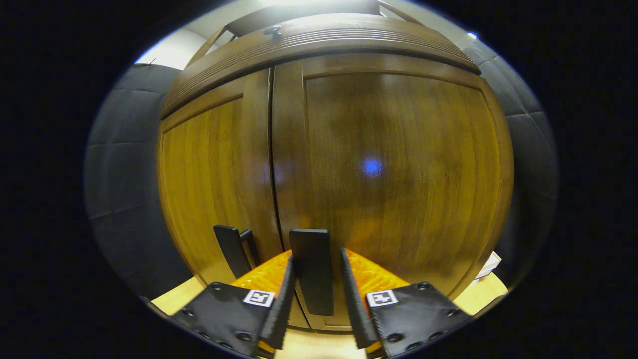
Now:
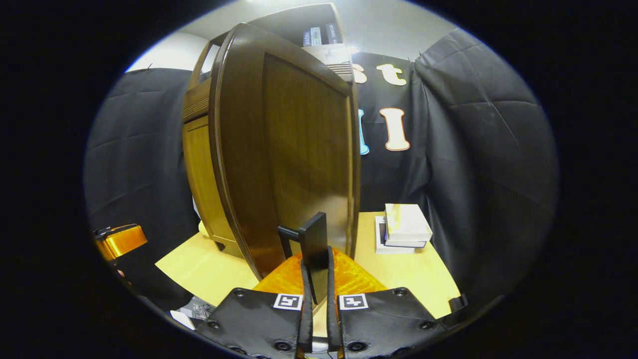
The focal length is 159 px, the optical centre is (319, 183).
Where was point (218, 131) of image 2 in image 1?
moved
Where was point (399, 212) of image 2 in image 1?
hidden
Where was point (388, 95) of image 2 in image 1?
hidden
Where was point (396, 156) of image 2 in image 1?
hidden
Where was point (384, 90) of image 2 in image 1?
hidden
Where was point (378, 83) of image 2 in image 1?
hidden
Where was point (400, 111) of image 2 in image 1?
hidden
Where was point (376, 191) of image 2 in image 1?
hidden
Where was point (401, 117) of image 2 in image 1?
hidden
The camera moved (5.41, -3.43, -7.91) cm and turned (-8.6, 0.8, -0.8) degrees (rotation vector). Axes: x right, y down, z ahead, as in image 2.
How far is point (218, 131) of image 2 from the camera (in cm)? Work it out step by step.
Same point in image 1: it moved, so can't triangulate
Depth ≈ 7.6 cm
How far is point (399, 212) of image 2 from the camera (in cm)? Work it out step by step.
Same point in image 1: hidden, so can't triangulate
Depth ≈ 30.7 cm
